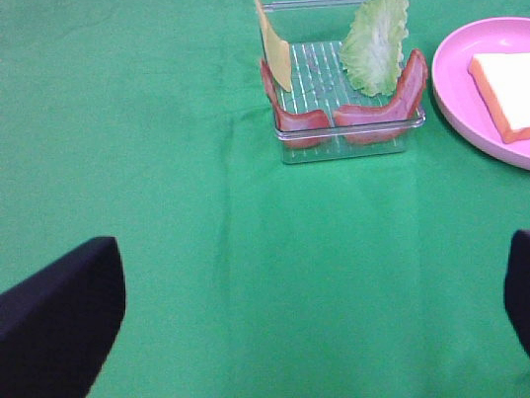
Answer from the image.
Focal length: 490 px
1. If I draw an arrow from the lettuce to the gripper, does it point left or right?
left
2. Suppose the picture is rotated 270 degrees counterclockwise. Is the lettuce then in the bottom or top half?
bottom
